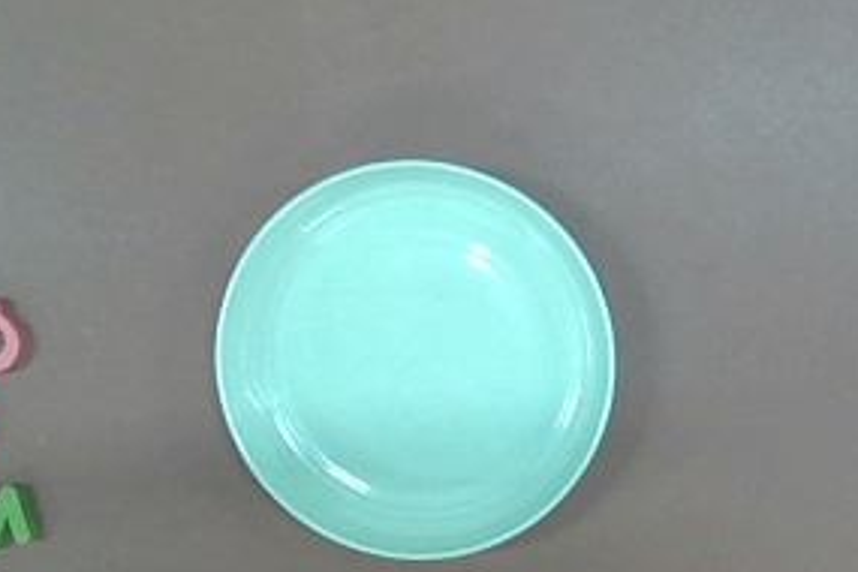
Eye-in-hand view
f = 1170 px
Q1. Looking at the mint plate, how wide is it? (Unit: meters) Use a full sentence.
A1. Edge to edge, the mint plate spans 0.199 m.

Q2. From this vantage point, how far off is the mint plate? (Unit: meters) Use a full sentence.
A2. Measured from the camera, the mint plate is 0.599 m away.

